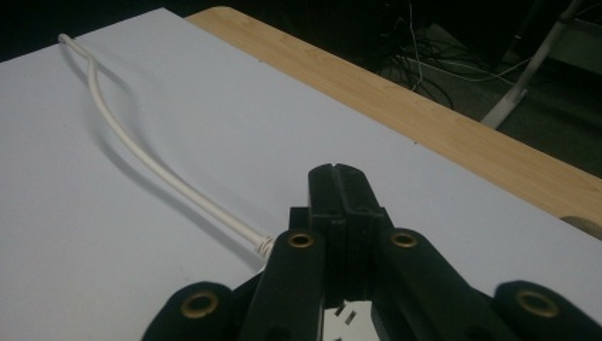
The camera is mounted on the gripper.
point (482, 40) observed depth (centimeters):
144.0
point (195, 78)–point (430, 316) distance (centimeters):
33.2
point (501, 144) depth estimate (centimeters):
31.2
